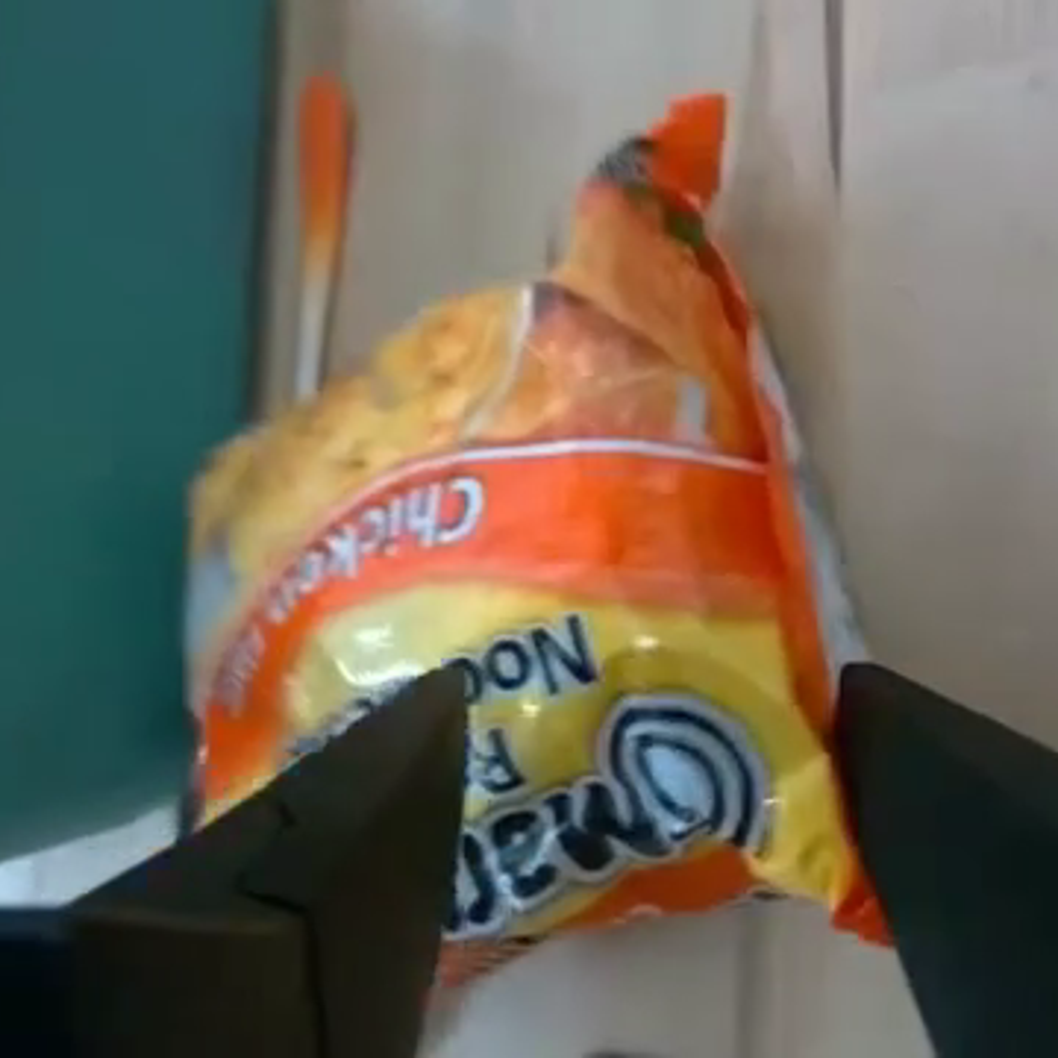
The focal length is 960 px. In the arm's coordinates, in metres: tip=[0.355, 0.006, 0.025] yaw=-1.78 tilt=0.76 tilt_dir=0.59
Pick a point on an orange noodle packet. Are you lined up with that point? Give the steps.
Orange noodle packet: pixel (533, 648)
Where the gripper would land if lowered vertically: (654, 704)
Offset right in the picture ~ -0.012 m
Offset up in the picture ~ 0.007 m
Picture right, in the arm's axes = (cos(yaw), sin(yaw)) = (cos(-1.78), sin(-1.78)) = (-0.208, -0.978)
Picture up, in the arm's axes = (-sin(yaw), cos(yaw)) = (0.978, -0.208)
Move = offset right * picture right + offset up * picture up = -0.012 * (-0.208, -0.978) + 0.007 * (0.978, -0.208) = (0.009, 0.010) m
Goal = tip + move = (0.355, 0.006) + (0.009, 0.010) = (0.364, 0.016) m
Length of the move = sqrt(0.009**2 + 0.010**2) = 0.013 m
Lined up (within 0.02 m)? 0.013 < 0.02, so yes
